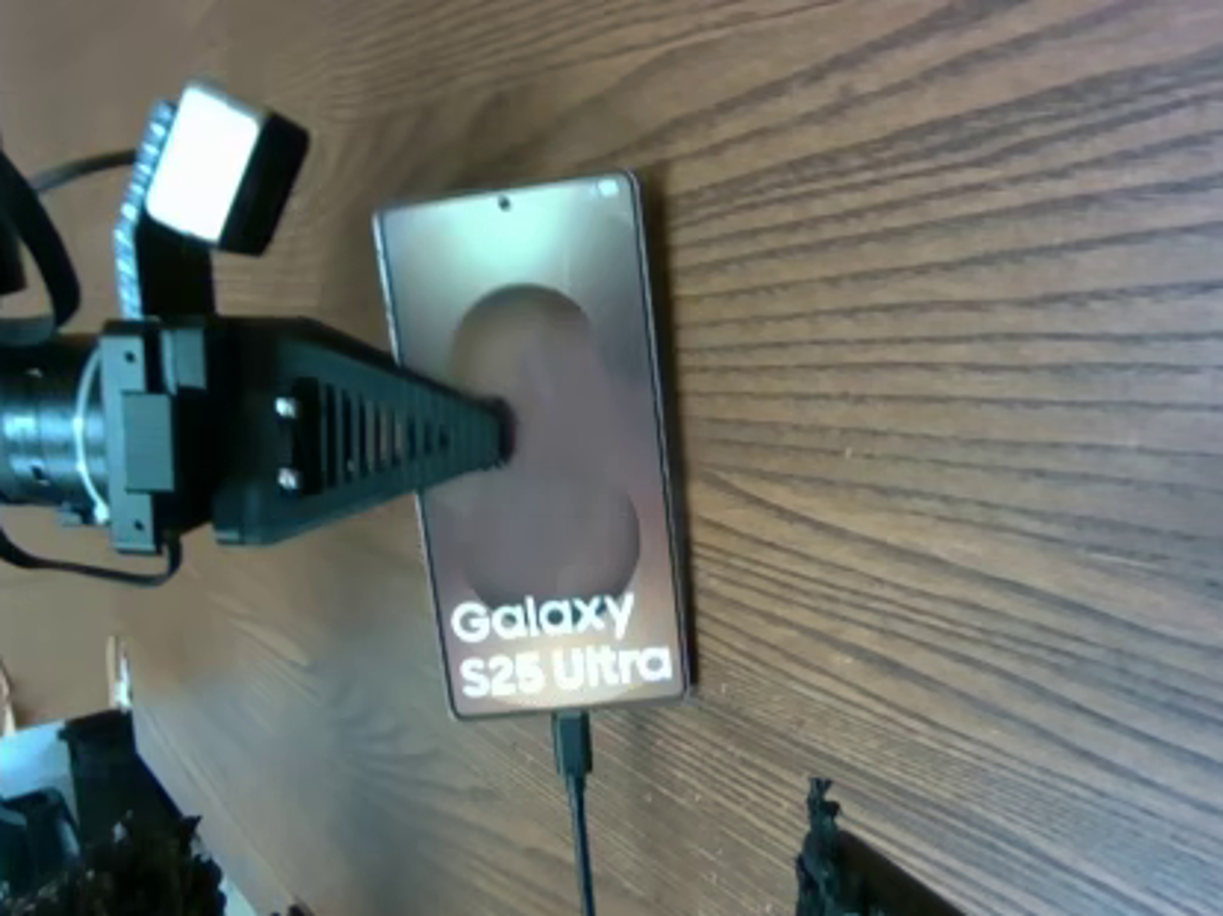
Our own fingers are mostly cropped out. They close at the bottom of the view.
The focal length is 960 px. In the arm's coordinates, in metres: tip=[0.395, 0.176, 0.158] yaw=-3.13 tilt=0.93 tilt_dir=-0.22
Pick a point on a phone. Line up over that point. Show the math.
Phone: at (540, 384)
Where the gripper would land: (1155, 579)
Gap right in the image ~ -0.159 m
Gap up in the image ~ 0.028 m
Image right, in the arm's axes = (cos(yaw), sin(yaw)) = (cos(-3.13), sin(-3.13)) = (-1.000, -0.012)
Image up, in the arm's axes = (-sin(yaw), cos(yaw)) = (0.012, -1.000)
Move = gap right * image right + gap up * image up = -0.159 * (-1.000, -0.012) + 0.028 * (0.012, -1.000) = (0.159, -0.026) m
Target = tip + move = (0.395, 0.176) + (0.159, -0.026) = (0.554, 0.150) m
Distance to move = sqrt(0.159**2 + (-0.026)**2) = 0.161 m
Lined up to begin with (within 0.02 m)? 0.161 >= 0.02, so no
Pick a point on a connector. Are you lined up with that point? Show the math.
Connector: at (579, 734)
Where the gripper would land: (1155, 579)
Gap right in the image ~ -0.156 m
Gap up in the image ~ -0.092 m
Image right, in the arm's axes = (cos(yaw), sin(yaw)) = (cos(-3.13), sin(-3.13)) = (-1.000, -0.012)
Image up, in the arm's axes = (-sin(yaw), cos(yaw)) = (0.012, -1.000)
Move = gap right * image right + gap up * image up = -0.156 * (-1.000, -0.012) + (-0.092) * (0.012, -1.000) = (0.155, 0.094) m
Target = tip + move = (0.395, 0.176) + (0.155, 0.094) = (0.550, 0.270) m
Distance to move = sqrt(0.155**2 + 0.094**2) = 0.181 m
Lined up (within 0.02 m)? 0.181 >= 0.02, so no
